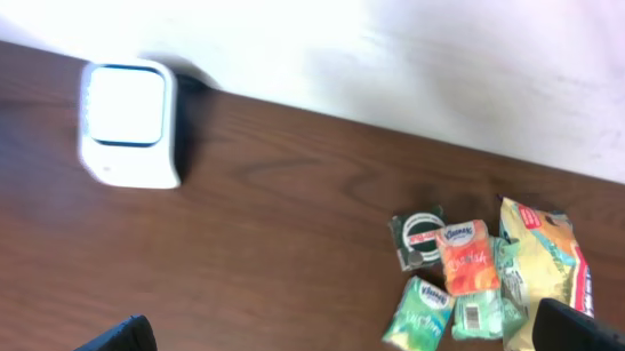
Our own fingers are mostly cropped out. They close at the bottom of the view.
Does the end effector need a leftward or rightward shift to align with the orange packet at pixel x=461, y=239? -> Right.
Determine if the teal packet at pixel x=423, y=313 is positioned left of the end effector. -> No.
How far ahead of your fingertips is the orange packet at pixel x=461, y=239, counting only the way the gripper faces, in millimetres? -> 272 millimetres.
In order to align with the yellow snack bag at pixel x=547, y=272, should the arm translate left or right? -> Right.
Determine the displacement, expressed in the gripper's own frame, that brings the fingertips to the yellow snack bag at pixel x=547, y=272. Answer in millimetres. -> 226 millimetres to the right, 159 millimetres down, 258 millimetres forward.
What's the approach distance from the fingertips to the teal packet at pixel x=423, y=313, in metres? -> 0.238 metres.
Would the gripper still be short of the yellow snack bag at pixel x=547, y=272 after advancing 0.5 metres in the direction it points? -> No.
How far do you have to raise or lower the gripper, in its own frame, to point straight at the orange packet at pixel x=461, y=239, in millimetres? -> 127 millimetres down.
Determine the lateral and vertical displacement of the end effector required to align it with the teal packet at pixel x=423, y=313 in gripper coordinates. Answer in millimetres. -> 92 millimetres to the right, 197 millimetres down.
